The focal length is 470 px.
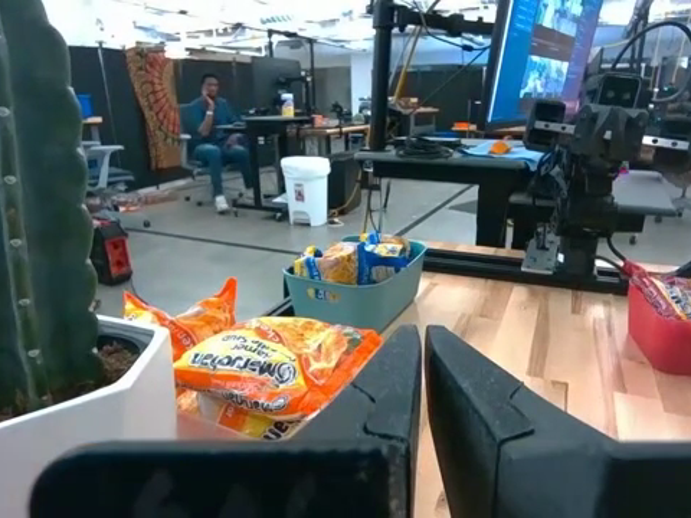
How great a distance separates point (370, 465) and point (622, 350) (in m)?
0.601

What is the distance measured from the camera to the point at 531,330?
1.926ft

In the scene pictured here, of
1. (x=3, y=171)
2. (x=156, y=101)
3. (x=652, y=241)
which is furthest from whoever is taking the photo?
(x=156, y=101)

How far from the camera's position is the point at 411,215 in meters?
4.357

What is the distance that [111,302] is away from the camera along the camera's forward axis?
2.898 m

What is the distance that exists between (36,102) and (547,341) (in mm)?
542

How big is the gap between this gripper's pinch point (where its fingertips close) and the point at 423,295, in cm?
61.0

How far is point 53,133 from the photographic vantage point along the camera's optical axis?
0.255 metres

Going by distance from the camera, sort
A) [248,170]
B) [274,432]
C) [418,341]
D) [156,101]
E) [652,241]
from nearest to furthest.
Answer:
[418,341], [274,432], [652,241], [248,170], [156,101]

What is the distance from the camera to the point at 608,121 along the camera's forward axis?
0.470 metres

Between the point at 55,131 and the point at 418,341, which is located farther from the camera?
the point at 55,131

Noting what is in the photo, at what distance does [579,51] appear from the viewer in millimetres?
1274

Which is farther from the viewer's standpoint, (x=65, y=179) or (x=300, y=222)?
(x=300, y=222)

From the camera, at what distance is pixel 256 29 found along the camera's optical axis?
16.759 feet

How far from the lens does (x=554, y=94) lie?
1.207 meters

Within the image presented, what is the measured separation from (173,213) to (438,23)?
4309 millimetres

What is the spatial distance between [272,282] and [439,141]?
6.740ft

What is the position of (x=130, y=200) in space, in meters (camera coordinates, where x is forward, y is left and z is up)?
(5.008, 2.230, 0.605)

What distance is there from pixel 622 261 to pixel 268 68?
461.4cm

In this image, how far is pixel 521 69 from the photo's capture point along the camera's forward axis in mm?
1009

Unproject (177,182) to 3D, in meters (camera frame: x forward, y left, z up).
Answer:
(5.671, 1.976, 0.910)

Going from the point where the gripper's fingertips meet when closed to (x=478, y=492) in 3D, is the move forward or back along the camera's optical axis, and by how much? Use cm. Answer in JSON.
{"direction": "back", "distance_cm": 4.3}

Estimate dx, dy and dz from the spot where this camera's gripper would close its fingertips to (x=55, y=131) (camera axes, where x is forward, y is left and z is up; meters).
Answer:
(0.147, 0.170, 0.087)

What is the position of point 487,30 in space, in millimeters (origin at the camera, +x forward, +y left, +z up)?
(1274, -395, 637)

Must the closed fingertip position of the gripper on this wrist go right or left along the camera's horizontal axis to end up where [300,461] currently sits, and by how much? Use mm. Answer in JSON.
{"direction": "left", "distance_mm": 22}

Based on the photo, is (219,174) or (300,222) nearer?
(300,222)

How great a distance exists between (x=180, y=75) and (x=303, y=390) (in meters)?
5.721
